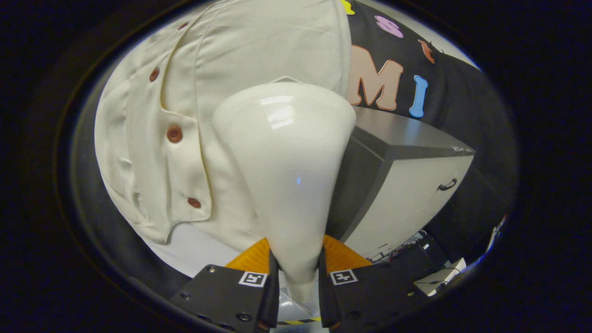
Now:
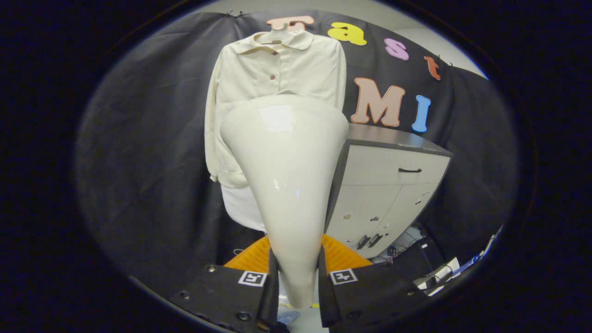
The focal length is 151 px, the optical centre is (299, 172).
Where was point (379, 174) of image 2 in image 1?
[413, 203]
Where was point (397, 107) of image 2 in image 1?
[395, 86]
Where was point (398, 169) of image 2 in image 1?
[436, 188]
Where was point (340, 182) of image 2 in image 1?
[348, 234]
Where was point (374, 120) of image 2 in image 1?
[368, 101]
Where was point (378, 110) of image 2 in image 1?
[372, 89]
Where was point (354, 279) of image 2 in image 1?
on the gripper
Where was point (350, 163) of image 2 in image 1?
[379, 201]
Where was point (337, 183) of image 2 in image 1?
[342, 236]
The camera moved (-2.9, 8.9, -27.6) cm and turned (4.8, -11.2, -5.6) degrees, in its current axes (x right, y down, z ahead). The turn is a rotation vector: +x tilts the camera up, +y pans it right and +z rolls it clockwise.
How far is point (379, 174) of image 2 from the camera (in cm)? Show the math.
Match in image 1: (413, 203)
Lens distortion: too large to triangulate
Estimated depth ≈ 42.8 cm
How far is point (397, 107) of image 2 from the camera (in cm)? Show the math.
Match in image 1: (395, 86)
Lens distortion: too large to triangulate
Estimated depth ≈ 67.5 cm
